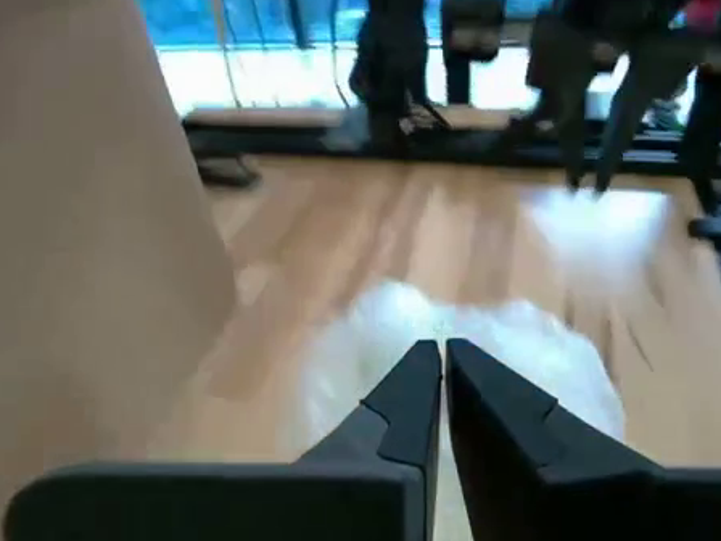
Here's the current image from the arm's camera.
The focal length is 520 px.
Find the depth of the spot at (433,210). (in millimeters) about 612 millimeters
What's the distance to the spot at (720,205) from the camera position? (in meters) about 0.56 meters
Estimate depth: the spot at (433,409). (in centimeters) about 8 centimeters
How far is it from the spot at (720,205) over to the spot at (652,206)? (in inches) about 3 inches
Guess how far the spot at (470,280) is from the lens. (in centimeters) about 51 centimeters
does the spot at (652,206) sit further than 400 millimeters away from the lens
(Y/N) Y
